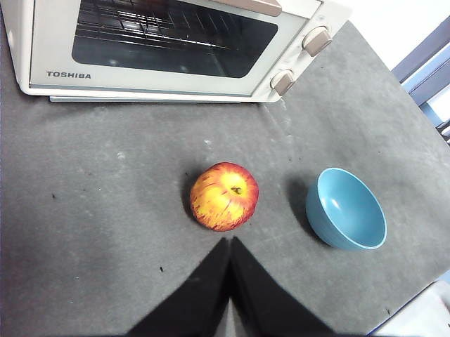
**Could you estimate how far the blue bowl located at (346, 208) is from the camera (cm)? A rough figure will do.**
Seen from the camera, the blue bowl located at (346, 208) lies at a depth of 49 cm.

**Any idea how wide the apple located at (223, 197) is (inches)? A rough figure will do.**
To grasp the apple located at (223, 197), the gripper must open about 3 in.

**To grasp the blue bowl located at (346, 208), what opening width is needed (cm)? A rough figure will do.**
The real width of the blue bowl located at (346, 208) is roughly 11 cm.

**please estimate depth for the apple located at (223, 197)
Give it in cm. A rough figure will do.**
In this image, the depth of the apple located at (223, 197) is roughly 33 cm.

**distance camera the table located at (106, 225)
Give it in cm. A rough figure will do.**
Seen from the camera, the table located at (106, 225) lies at a depth of 32 cm.

